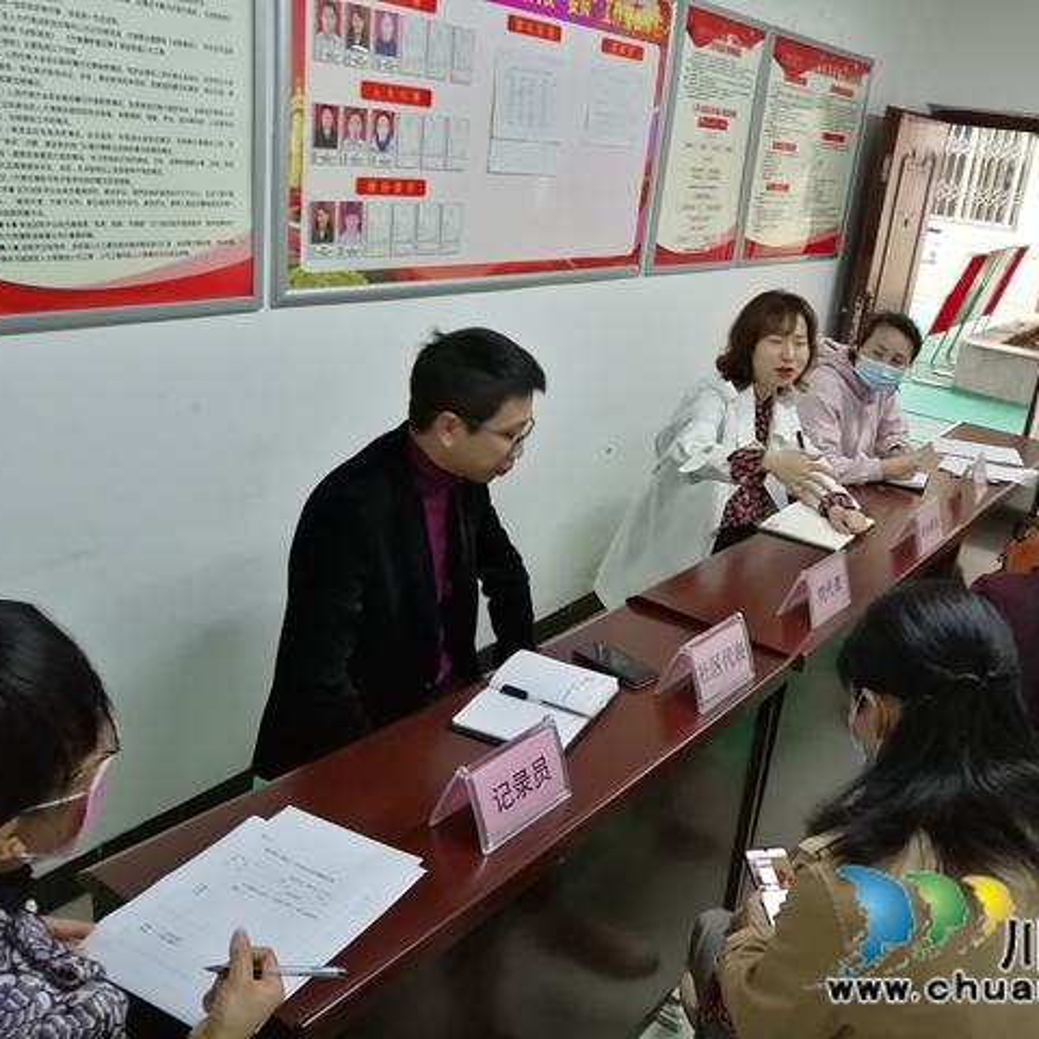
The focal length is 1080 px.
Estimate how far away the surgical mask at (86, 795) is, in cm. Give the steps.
Edges: (117, 724), (26, 860)
True size ≈ 16.0 cm
Size in pixels = sqrt((117 - 26)^2 + (860 - 724)^2) = 164 px
Distance from the camera = focal length * true size / size in pixels = 1080 * 16.0 / 164 = 105.4 cm
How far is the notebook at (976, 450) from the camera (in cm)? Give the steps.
Edges: (931, 444), (1022, 459)
True size ≈ 33.4 cm
Size in pixels = sqrt((1022 - 931)^2 + (459 - 444)^2) = 92 px
Distance from the camera = focal length * true size / size in pixels = 1080 * 33.4 / 92 = 392.1 cm
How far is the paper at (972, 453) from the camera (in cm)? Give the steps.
Edges: (931, 444), (1022, 459)
True size ≈ 33.4 cm
Size in pixels = sqrt((1022 - 931)^2 + (459 - 444)^2) = 92 px
Distance from the camera = focal length * true size / size in pixels = 1080 * 33.4 / 92 = 392.1 cm
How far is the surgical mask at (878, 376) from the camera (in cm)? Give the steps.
Edges: (853, 367), (900, 383)
True size ≈ 15.4 cm
Size in pixels = sqrt((900 - 853)^2 + (383 - 367)^2) = 50 px
Distance from the camera = focal length * true size / size in pixels = 1080 * 15.4 / 50 = 332.6 cm
